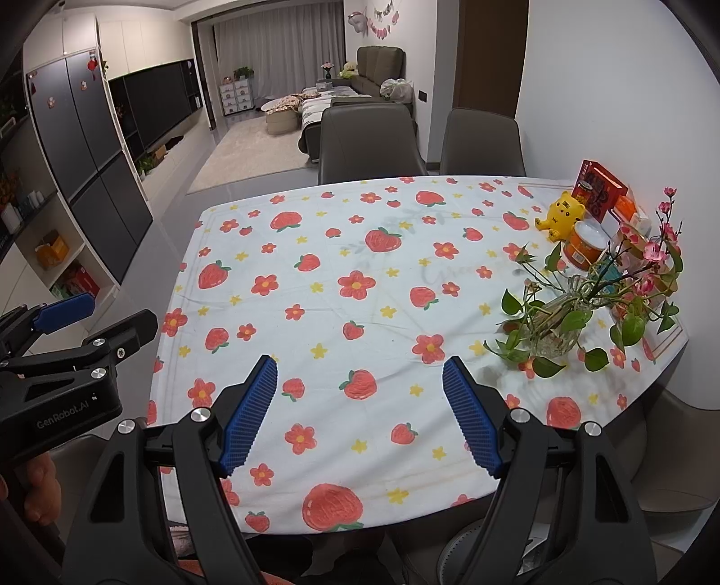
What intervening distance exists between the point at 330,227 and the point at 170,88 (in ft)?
13.453

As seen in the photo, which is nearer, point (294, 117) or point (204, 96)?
point (294, 117)

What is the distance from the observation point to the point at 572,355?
1.273 ft

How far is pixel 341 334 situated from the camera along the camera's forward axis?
0.443 m

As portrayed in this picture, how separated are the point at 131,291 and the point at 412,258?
199.3cm

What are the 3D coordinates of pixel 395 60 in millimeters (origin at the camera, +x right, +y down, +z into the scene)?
(366, -2303, 2057)

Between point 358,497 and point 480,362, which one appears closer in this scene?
point 358,497

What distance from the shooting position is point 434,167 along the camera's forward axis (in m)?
2.347

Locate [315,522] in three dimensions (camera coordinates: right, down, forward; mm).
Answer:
(-56, 299, 258)

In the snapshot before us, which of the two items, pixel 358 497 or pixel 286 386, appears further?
pixel 286 386

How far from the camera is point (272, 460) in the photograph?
0.313 m

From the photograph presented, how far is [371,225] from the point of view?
62.2cm

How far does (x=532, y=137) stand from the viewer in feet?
3.211

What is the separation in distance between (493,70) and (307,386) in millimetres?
2610

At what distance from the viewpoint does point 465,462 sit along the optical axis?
303 mm

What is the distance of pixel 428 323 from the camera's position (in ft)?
1.479

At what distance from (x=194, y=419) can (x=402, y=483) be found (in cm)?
32.0

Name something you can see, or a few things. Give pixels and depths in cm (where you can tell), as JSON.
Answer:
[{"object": "yellow toy", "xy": [562, 214], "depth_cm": 55.2}, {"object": "orange tub", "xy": [585, 245], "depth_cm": 48.0}, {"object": "red box", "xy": [600, 186]}]
